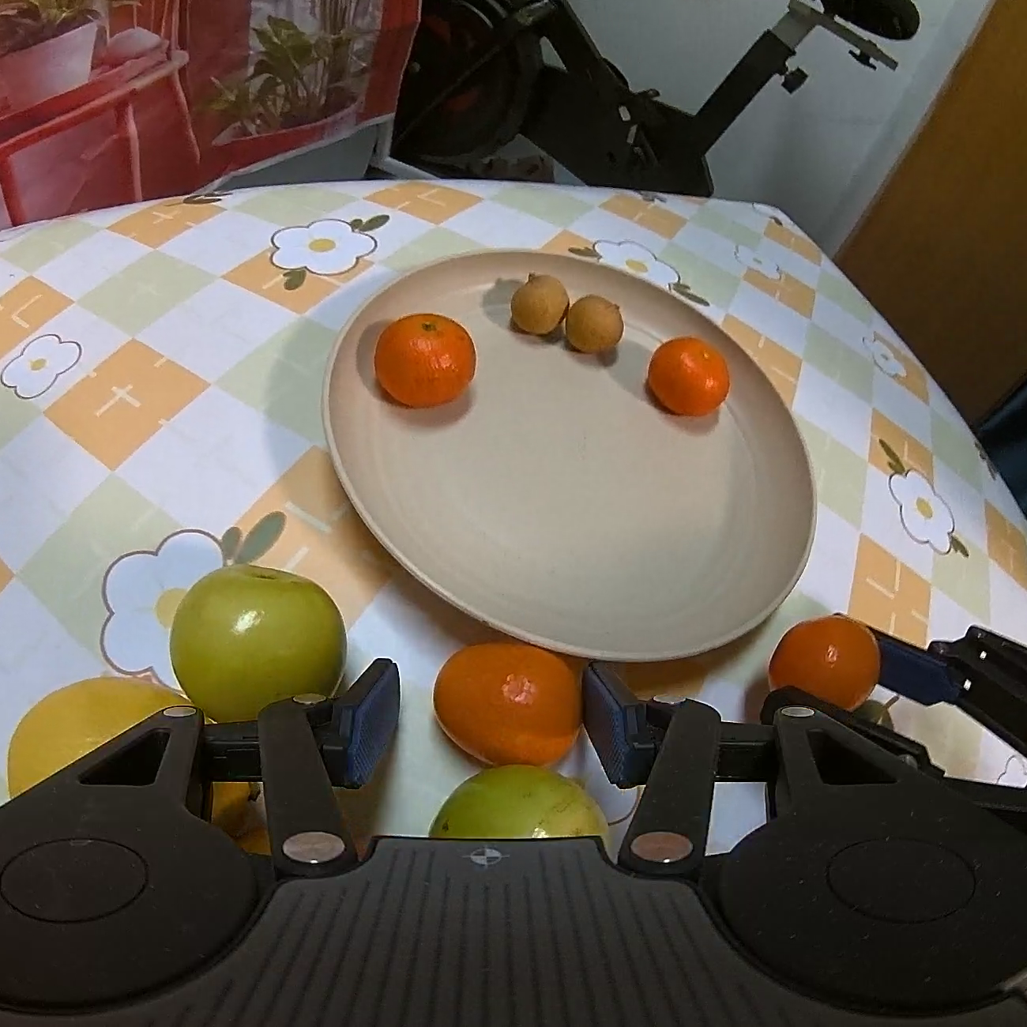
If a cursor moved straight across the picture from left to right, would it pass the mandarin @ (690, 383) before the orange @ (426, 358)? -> no
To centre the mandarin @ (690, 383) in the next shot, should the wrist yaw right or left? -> right
